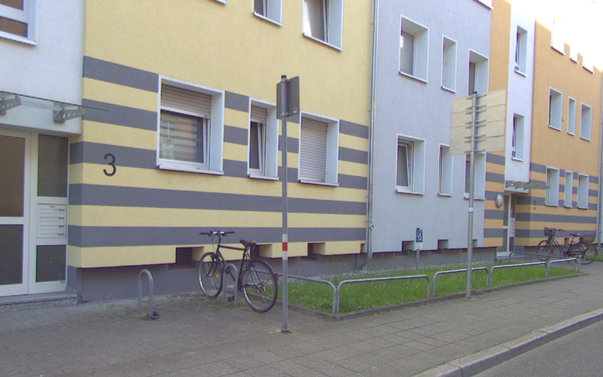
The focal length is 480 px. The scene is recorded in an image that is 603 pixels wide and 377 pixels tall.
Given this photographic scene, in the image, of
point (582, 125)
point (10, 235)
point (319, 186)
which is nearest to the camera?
point (10, 235)

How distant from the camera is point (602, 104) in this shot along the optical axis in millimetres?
22892

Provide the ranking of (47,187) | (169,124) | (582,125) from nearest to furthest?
(47,187) → (169,124) → (582,125)

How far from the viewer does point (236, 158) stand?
8.28 m

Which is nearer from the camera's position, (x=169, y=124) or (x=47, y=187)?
(x=47, y=187)

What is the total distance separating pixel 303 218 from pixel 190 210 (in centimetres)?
276

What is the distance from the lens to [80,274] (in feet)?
20.5

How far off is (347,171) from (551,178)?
12.5m

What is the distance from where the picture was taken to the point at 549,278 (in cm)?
1186

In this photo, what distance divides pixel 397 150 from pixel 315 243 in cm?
332

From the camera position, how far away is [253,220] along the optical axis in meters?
8.57

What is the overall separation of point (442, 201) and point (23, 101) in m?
10.8

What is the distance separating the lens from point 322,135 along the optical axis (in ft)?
34.5

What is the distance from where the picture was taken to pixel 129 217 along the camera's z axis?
6.71 meters

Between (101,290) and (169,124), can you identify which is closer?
(101,290)

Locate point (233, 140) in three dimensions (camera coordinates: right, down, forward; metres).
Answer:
(-1.18, -0.79, 8.25)

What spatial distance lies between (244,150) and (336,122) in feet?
9.23

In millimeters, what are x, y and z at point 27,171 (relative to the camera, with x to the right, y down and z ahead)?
(-3659, -233, 6034)

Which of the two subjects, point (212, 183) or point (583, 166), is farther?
point (583, 166)

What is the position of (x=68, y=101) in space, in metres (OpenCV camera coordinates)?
(-2.71, -0.98, 5.35)

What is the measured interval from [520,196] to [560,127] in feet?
11.1

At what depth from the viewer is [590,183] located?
2219cm

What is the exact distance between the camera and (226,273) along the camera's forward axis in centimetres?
697
